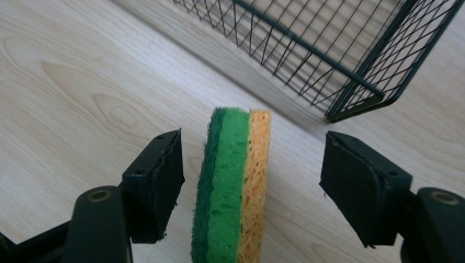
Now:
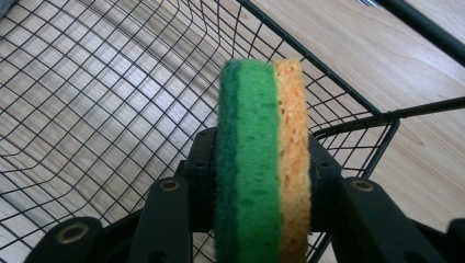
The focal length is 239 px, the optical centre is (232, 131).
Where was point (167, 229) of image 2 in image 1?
on the gripper
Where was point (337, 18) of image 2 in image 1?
out of view
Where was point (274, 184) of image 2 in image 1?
moved
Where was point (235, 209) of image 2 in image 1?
on the gripper
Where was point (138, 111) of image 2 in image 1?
out of view
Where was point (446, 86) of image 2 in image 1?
out of view
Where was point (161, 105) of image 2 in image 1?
out of view
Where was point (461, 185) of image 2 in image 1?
out of view
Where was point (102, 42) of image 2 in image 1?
out of view
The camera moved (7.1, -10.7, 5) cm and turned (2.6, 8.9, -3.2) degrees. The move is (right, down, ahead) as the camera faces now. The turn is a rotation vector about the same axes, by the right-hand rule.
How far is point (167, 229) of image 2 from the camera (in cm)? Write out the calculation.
Same point in image 1: it moves with the camera, so can't triangulate
Depth by eye ≈ 5.5 cm
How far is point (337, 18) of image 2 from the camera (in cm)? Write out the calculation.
Same point in image 1: out of view, so can't triangulate
Depth by eye ≈ 19.7 cm
